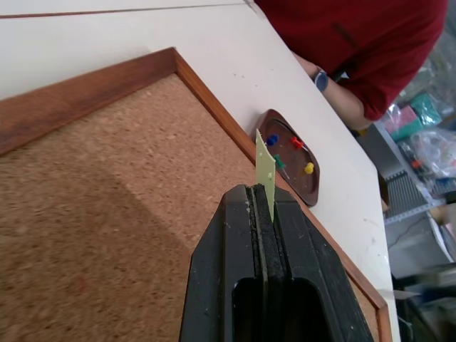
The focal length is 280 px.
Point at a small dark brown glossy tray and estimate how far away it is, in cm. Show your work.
Position in the image: (311, 187)
Edge pixels: (260, 121), (318, 190)
Apparent size = √((318 - 260)² + (190 - 121)²) = 90 px
Actual size ≈ 9.4 cm
Distance = focal length × actual size / apparent size = 280 × 9.4 / 90 = 29.2 cm
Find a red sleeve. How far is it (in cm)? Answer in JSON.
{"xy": [355, 43], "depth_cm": 61.5}
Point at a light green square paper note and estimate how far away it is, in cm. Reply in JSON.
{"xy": [266, 169], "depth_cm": 9.2}
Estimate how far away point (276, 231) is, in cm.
6.9
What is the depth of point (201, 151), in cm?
18.3
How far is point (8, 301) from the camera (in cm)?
8.5
